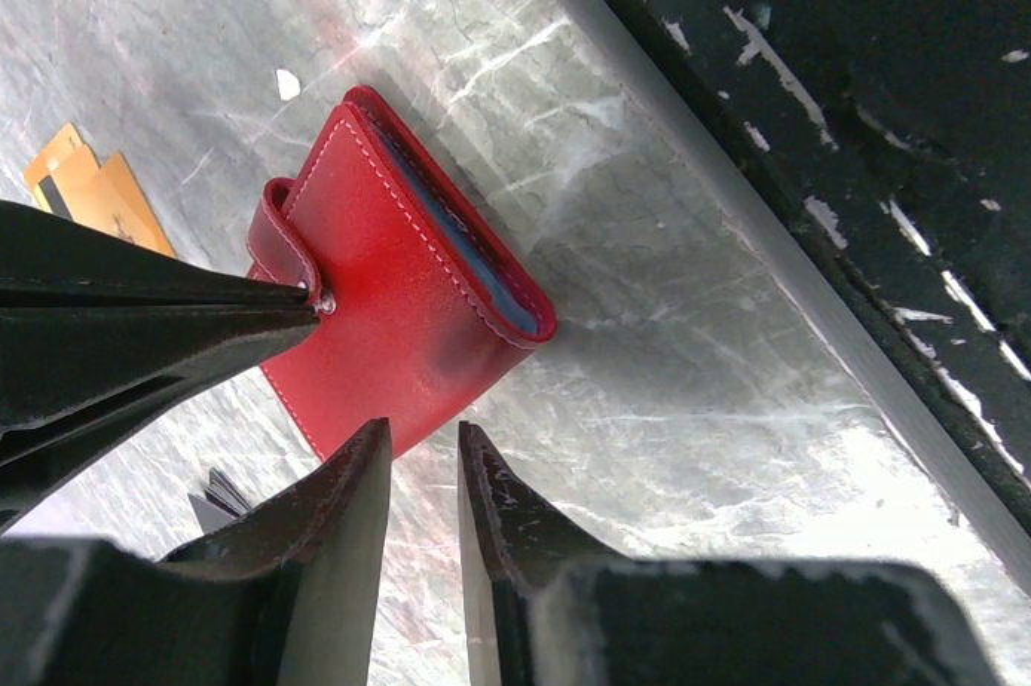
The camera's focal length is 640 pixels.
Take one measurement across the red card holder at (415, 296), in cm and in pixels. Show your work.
True size ≈ 8.4 cm
Edge pixels: (272, 179), (461, 410)
Size in the image = sqrt((461 - 272)^2 + (410 - 179)^2) = 298 px
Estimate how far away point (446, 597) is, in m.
0.241
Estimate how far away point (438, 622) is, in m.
0.252
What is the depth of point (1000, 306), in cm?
9.7
